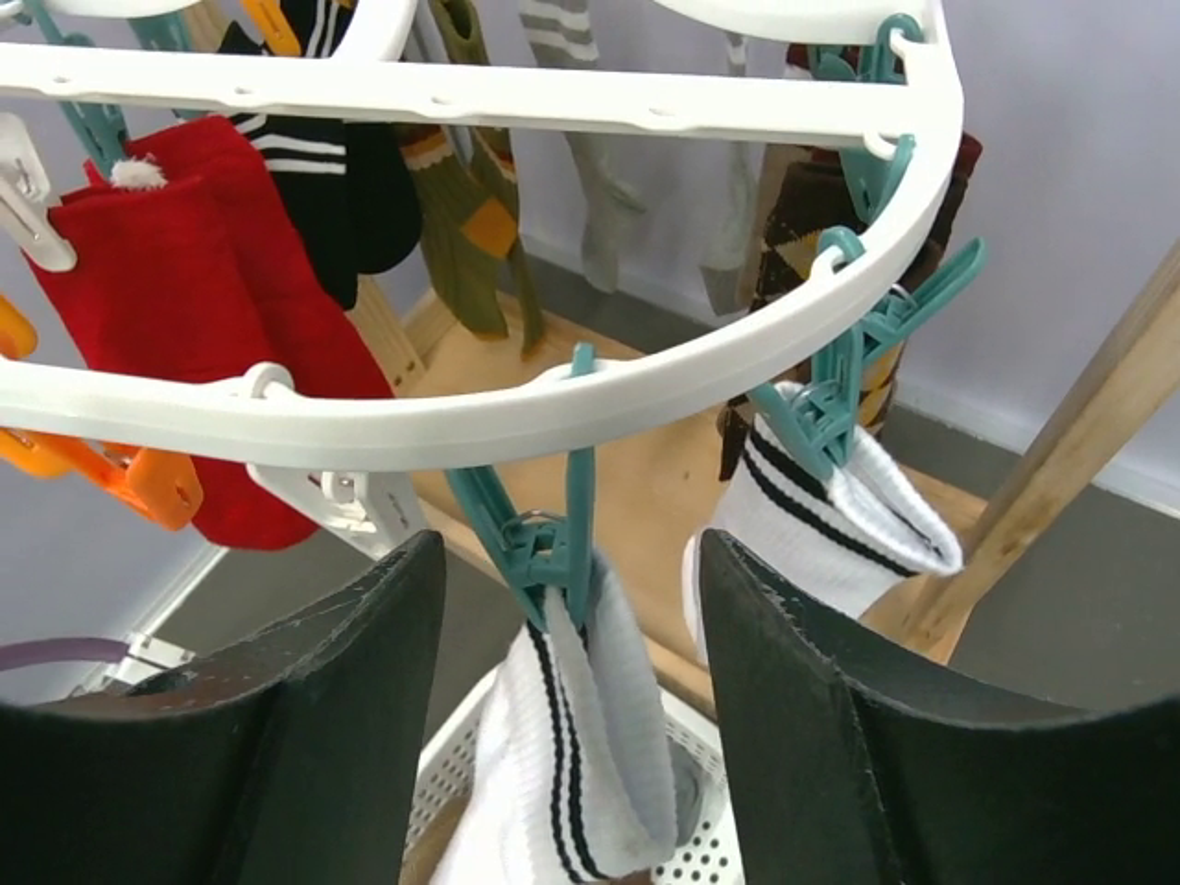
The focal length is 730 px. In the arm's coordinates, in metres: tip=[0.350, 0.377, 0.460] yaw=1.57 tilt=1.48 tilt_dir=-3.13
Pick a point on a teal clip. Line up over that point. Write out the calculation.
Teal clip: at (539, 552)
Going straight down, the gripper lands at: (587, 590)
Error right in the picture ~ -0.011 m
Error up in the picture ~ 0.008 m
Picture right, in the arm's axes = (cos(yaw), sin(yaw)) = (cos(1.57), sin(1.57)) = (0.001, 1.000)
Picture up, in the arm's axes = (-sin(yaw), cos(yaw)) = (-1.000, 0.001)
Move = error right * picture right + error up * picture up = -0.011 * (0.001, 1.000) + 0.008 * (-1.000, 0.001) = (-0.008, -0.011) m
Target = tip + move = (0.350, 0.377) + (-0.008, -0.011) = (0.342, 0.366) m
Distance to move = sqrt((-0.008)**2 + (-0.011)**2) = 0.014 m
Lined up before moving (within 0.02 m)? 0.014 < 0.02, so yes
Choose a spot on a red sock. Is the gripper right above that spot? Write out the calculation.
Red sock: at (153, 303)
Going straight down, the gripper lands at: (587, 590)
Error right in the picture ~ -0.159 m
Error up in the picture ~ 0.122 m
Picture right, in the arm's axes = (cos(yaw), sin(yaw)) = (cos(1.57), sin(1.57)) = (0.001, 1.000)
Picture up, in the arm's axes = (-sin(yaw), cos(yaw)) = (-1.000, 0.001)
Move = error right * picture right + error up * picture up = -0.159 * (0.001, 1.000) + 0.122 * (-1.000, 0.001) = (-0.122, -0.159) m
Target = tip + move = (0.350, 0.377) + (-0.122, -0.159) = (0.228, 0.218) m
Distance to move = sqrt((-0.122)**2 + (-0.159)**2) = 0.200 m
Lined up (within 0.02 m)? 0.200 >= 0.02, so no
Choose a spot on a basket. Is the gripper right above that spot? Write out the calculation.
Basket: at (710, 858)
Going straight down, the gripper lands at: (587, 590)
Error right in the picture ~ 0.025 m
Error up in the picture ~ -0.020 m
Picture right, in the arm's axes = (cos(yaw), sin(yaw)) = (cos(1.57), sin(1.57)) = (0.001, 1.000)
Picture up, in the arm's axes = (-sin(yaw), cos(yaw)) = (-1.000, 0.001)
Move = error right * picture right + error up * picture up = 0.025 * (0.001, 1.000) + (-0.020) * (-1.000, 0.001) = (0.020, 0.025) m
Target = tip + move = (0.350, 0.377) + (0.020, 0.025) = (0.370, 0.402) m
Distance to move = sqrt(0.020**2 + 0.025**2) = 0.032 m
Lined up (within 0.02 m)? 0.032 >= 0.02, so no
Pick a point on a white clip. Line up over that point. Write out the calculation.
White clip: at (50, 257)
Going straight down, the gripper lands at: (587, 590)
Error right in the picture ~ -0.175 m
Error up in the picture ~ 0.117 m
Picture right, in the arm's axes = (cos(yaw), sin(yaw)) = (cos(1.57), sin(1.57)) = (0.001, 1.000)
Picture up, in the arm's axes = (-sin(yaw), cos(yaw)) = (-1.000, 0.001)
Move = error right * picture right + error up * picture up = -0.175 * (0.001, 1.000) + 0.117 * (-1.000, 0.001) = (-0.117, -0.175) m
Target = tip + move = (0.350, 0.377) + (-0.117, -0.175) = (0.233, 0.202) m
Distance to move = sqrt((-0.117)**2 + (-0.175)**2) = 0.211 m
Lined up before moving (within 0.02 m)? 0.211 >= 0.02, so no
